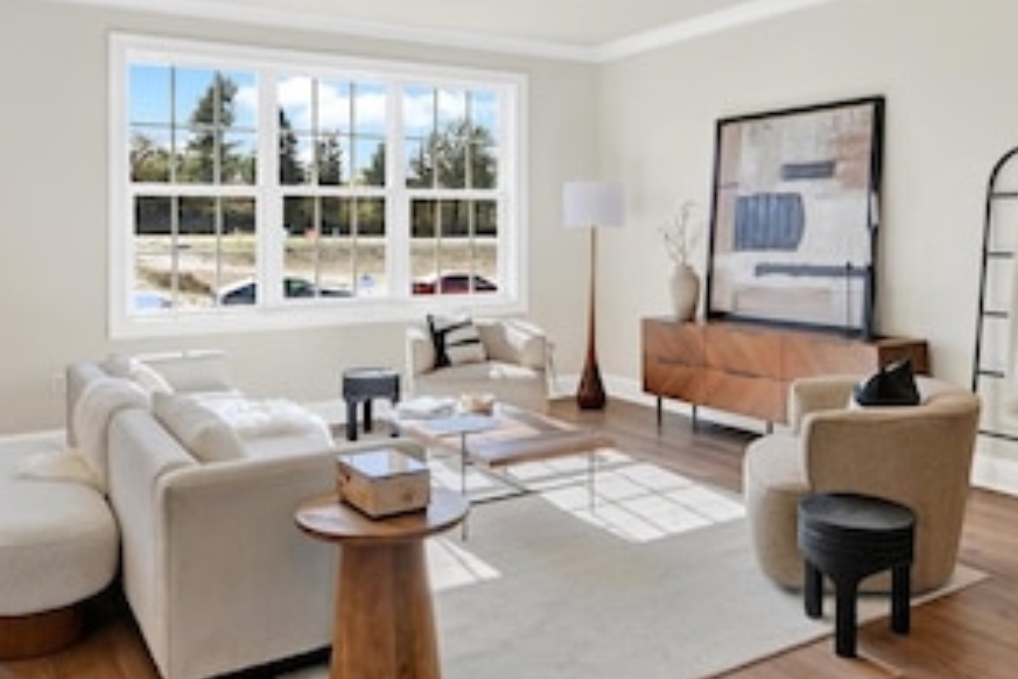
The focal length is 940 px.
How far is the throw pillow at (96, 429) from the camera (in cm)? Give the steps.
Endpoints: (143, 388), (95, 480)
Actual span ≈ 39.4 cm
Span in pixels = √((143 − 95)² + (480 − 388)²) = 104 px
Distance = focal length × actual span / span in pixels = 940 × 39.4 / 104 = 356.1 cm
